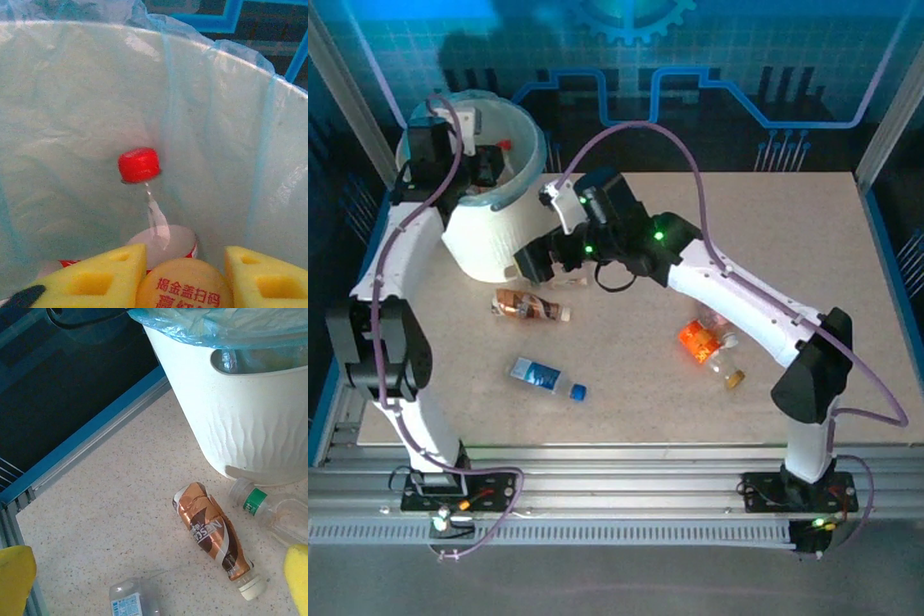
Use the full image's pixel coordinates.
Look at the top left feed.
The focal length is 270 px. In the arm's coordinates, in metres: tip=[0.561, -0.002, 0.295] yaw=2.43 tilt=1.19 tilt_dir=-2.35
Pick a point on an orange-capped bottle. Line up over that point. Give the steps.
Orange-capped bottle: at (183, 294)
Spot straight below the gripper: (184, 260)
Offset right in the image ≈ -0.002 m
Offset up in the image ≈ -0.013 m
Image right, in the arm's axes = (cos(yaw), sin(yaw)) = (cos(2.43), sin(2.43)) = (-0.757, 0.653)
Image up, in the arm's axes = (-sin(yaw), cos(yaw)) = (-0.653, -0.757)
Move = offset right * image right + offset up * image up = -0.002 * (-0.757, 0.653) + (-0.013) * (-0.653, -0.757) = (0.010, 0.009) m
Target = tip + move = (0.561, -0.002) + (0.010, 0.009) = (0.571, 0.007) m
Distance to move = sqrt(0.010^2 + 0.009^2) = 0.013 m
Lined up before the move (within 0.02 m)? 0.013 < 0.02, so yes
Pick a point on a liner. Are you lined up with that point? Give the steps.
Liner: at (270, 169)
Spot straight below the gripper: (184, 260)
Offset right in the image ≈ 0.051 m
Offset up in the image ≈ 0.060 m
Image right, in the arm's axes = (cos(yaw), sin(yaw)) = (cos(2.43), sin(2.43)) = (-0.757, 0.653)
Image up, in the arm's axes = (-sin(yaw), cos(yaw)) = (-0.653, -0.757)
Move = offset right * image right + offset up * image up = 0.051 * (-0.757, 0.653) + 0.060 * (-0.653, -0.757) = (-0.078, -0.012) m
Target = tip + move = (0.561, -0.002) + (-0.078, -0.012) = (0.483, -0.014) m
Distance to move = sqrt((-0.078)^2 + (-0.012)^2) = 0.079 m
Lined up (within 0.02 m)? 0.079 >= 0.02, so no
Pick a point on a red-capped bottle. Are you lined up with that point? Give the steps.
Red-capped bottle: at (139, 165)
Spot straight below the gripper: (184, 260)
Offset right in the image ≈ -0.024 m
Offset up in the image ≈ 0.093 m
Image right, in the arm's axes = (cos(yaw), sin(yaw)) = (cos(2.43), sin(2.43)) = (-0.757, 0.653)
Image up, in the arm's axes = (-sin(yaw), cos(yaw)) = (-0.653, -0.757)
Move = offset right * image right + offset up * image up = -0.024 * (-0.757, 0.653) + 0.093 * (-0.653, -0.757) = (-0.043, -0.086) m
Target = tip + move = (0.561, -0.002) + (-0.043, -0.086) = (0.518, -0.088) m
Distance to move = sqrt((-0.043)^2 + (-0.086)^2) = 0.096 m
Lined up (within 0.02 m)? 0.096 >= 0.02, so no
